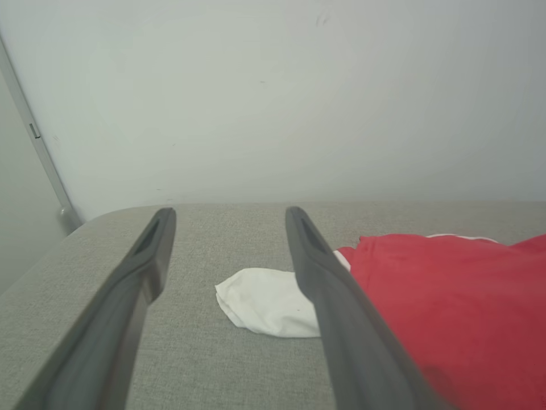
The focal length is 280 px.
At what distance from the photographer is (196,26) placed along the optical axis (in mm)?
478

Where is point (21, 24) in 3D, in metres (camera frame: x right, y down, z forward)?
(-0.505, -0.367, 0.474)

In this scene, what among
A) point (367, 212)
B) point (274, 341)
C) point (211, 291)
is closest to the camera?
point (274, 341)

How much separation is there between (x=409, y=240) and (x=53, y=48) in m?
0.712

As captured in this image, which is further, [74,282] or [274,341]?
[74,282]

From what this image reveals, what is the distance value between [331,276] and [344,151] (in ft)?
1.749

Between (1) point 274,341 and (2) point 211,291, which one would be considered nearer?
(1) point 274,341

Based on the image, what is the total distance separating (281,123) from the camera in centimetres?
55.8

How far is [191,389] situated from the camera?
19.3 cm

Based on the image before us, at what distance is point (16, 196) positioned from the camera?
552 mm

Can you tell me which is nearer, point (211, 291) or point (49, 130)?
point (211, 291)

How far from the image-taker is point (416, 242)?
0.281 metres

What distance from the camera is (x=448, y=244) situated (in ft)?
0.876

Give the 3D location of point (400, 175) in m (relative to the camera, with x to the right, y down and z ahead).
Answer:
(0.257, -0.061, 0.593)

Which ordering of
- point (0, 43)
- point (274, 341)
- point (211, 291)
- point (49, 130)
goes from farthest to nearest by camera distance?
point (49, 130)
point (0, 43)
point (211, 291)
point (274, 341)

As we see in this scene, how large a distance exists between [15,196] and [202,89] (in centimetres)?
48.5

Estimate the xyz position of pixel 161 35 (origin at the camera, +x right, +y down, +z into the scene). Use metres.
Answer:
(-0.207, -0.317, 0.485)

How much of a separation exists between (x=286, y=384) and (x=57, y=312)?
23.2 centimetres

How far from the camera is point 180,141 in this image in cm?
59.1

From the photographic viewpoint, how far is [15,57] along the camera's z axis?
1.666ft

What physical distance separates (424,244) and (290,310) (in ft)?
0.467

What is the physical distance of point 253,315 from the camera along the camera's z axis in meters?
0.234

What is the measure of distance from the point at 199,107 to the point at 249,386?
0.502 m
